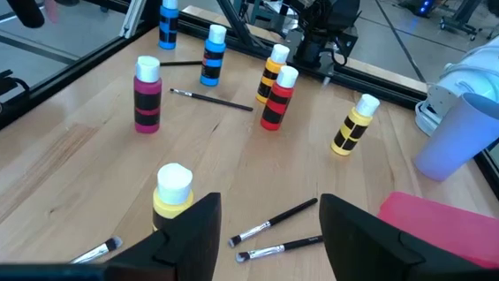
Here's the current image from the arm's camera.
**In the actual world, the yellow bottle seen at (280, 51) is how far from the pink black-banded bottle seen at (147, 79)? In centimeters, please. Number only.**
22.4

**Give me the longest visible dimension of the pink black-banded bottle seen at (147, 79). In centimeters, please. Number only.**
10.1

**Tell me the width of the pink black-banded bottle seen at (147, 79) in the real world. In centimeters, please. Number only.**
3.2

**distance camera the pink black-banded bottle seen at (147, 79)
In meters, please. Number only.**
0.341

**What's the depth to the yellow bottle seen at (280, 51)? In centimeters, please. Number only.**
46.1

